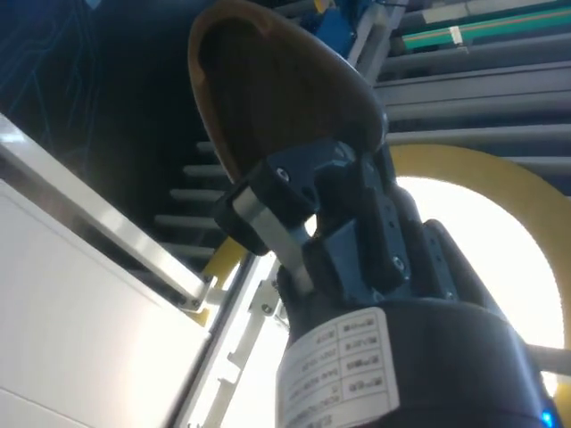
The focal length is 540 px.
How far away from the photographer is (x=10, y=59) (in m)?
2.446

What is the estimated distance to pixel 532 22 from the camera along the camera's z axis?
7.594 feet

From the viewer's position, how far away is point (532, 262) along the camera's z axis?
2.014 metres

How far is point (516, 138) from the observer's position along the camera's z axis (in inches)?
90.17

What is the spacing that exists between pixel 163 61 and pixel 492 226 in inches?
81.54

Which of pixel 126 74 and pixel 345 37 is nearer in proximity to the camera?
pixel 345 37

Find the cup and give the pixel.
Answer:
[268, 98]

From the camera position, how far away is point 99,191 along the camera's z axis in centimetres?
291.3

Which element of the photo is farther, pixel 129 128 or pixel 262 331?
pixel 129 128

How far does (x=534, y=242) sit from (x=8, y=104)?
229.4cm

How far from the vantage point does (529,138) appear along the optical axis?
2260mm

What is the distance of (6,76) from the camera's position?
2.440m

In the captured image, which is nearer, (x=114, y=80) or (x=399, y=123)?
(x=399, y=123)

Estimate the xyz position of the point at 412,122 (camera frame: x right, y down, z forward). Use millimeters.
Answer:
(615, -497, 2673)

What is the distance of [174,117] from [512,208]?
2045 mm

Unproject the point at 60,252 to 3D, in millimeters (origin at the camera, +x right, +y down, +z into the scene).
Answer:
(-597, 77, 1436)

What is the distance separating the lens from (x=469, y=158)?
7.291 feet

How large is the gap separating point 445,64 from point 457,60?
66 millimetres
